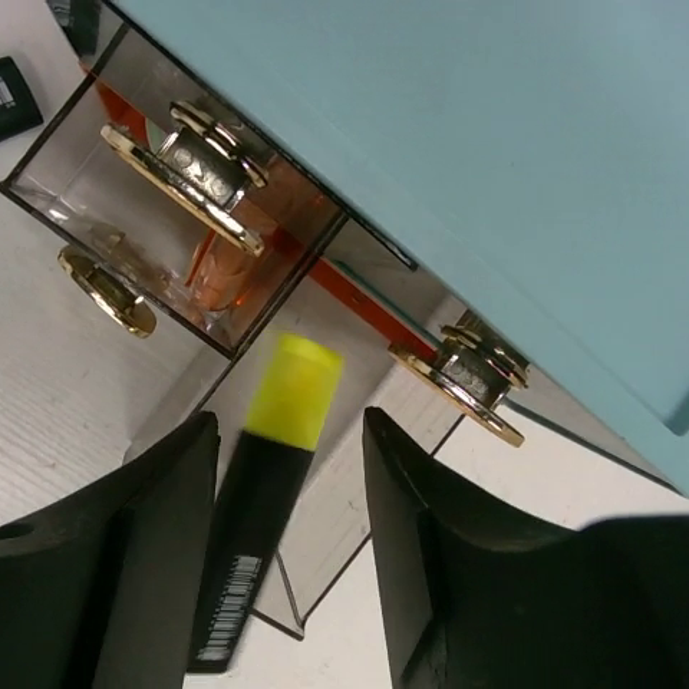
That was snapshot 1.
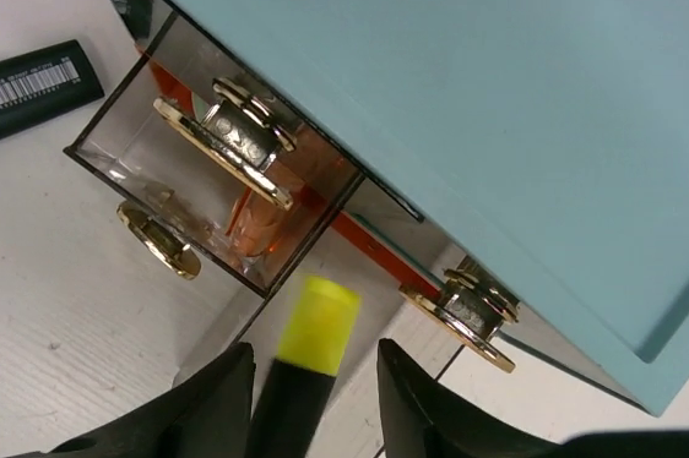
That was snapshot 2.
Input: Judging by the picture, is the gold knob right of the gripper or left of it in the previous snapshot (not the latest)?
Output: Left.
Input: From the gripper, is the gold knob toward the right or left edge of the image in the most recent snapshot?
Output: Left.
